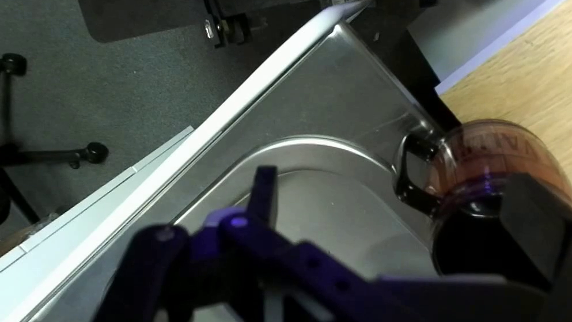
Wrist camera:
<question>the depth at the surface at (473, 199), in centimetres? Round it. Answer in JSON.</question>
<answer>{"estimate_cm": 23}</answer>
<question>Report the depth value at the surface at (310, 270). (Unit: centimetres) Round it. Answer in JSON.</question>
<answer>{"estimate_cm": 9}</answer>
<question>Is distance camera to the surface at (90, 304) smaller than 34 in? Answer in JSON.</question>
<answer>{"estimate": true}</answer>
